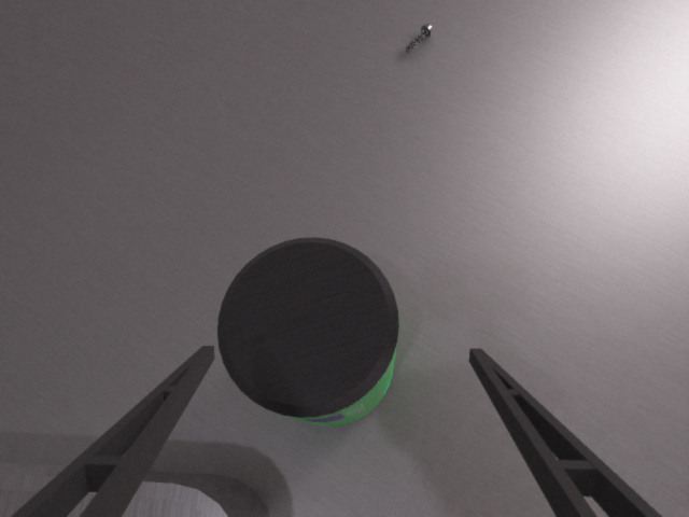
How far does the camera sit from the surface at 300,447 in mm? 280 millimetres.
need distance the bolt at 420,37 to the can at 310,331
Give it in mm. 276 millimetres.
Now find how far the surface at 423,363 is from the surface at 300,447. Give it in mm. 87 millimetres.
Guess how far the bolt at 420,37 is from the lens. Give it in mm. 370 millimetres.
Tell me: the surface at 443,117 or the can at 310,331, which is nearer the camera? The can at 310,331.
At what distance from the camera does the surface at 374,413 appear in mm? 283 millimetres.
